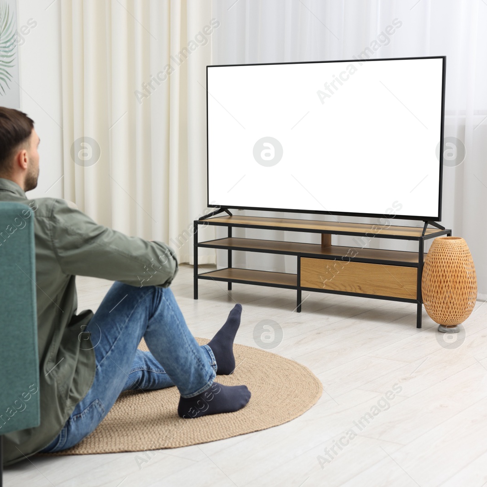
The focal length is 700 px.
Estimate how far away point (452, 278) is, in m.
2.996
